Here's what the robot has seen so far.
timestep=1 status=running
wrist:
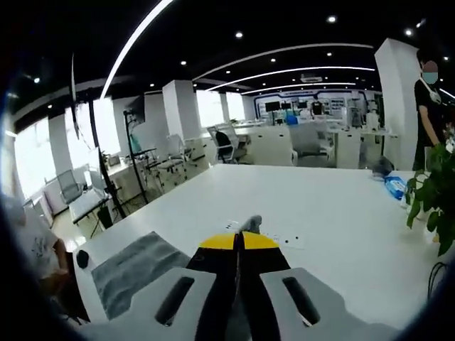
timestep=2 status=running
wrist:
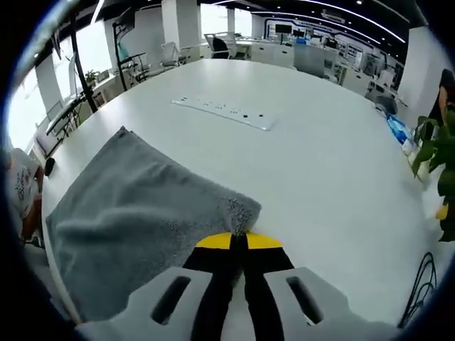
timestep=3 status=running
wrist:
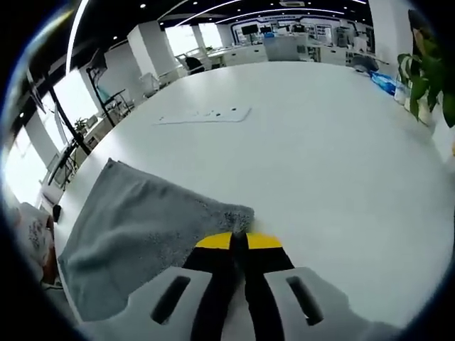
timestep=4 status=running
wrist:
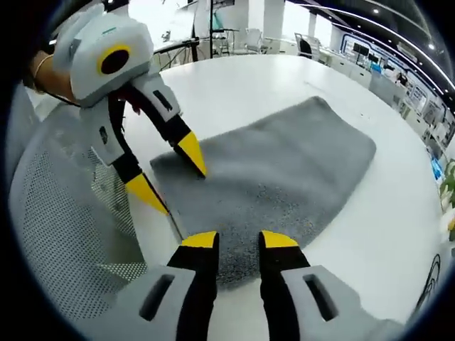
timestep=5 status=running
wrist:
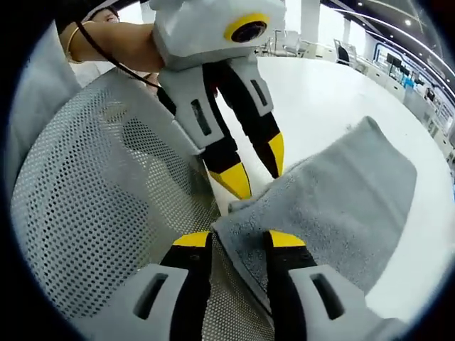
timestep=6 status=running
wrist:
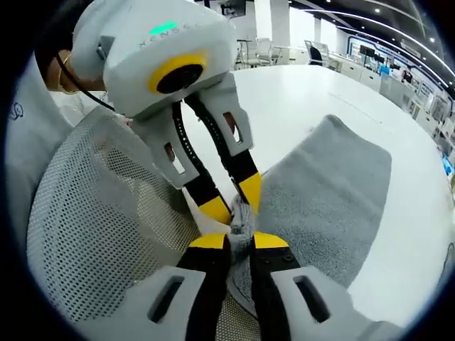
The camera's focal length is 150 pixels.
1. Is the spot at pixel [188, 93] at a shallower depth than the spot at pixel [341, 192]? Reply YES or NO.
YES
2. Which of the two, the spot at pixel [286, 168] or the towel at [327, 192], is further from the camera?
the spot at pixel [286, 168]
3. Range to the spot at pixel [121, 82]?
approximately 0.04 metres
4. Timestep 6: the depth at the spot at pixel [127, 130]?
approximately 0.18 metres
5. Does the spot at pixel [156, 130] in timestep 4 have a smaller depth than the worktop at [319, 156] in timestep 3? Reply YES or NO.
NO
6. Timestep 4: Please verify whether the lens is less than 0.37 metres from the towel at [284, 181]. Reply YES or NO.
YES
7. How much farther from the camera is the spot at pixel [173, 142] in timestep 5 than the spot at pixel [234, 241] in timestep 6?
0.09 metres
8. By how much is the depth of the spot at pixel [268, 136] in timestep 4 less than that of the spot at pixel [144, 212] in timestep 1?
0.40 metres
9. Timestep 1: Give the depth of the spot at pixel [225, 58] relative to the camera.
approximately 3.33 metres
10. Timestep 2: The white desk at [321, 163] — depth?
approximately 0.22 metres
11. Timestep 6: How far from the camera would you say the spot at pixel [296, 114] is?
approximately 0.33 metres
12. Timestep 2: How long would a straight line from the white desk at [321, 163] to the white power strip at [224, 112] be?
approximately 0.22 metres
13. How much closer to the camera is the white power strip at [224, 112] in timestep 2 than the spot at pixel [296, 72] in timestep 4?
0.18 metres
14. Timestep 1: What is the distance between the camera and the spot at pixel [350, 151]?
approximately 1.93 metres
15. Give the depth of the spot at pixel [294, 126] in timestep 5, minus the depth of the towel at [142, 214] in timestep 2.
0.09 metres
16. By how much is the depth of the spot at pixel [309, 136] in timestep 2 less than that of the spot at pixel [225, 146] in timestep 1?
2.27 metres
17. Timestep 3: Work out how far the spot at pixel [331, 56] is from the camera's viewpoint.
approximately 1.40 metres
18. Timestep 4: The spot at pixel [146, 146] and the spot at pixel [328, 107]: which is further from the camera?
the spot at pixel [328, 107]
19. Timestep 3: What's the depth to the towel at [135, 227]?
approximately 0.14 metres
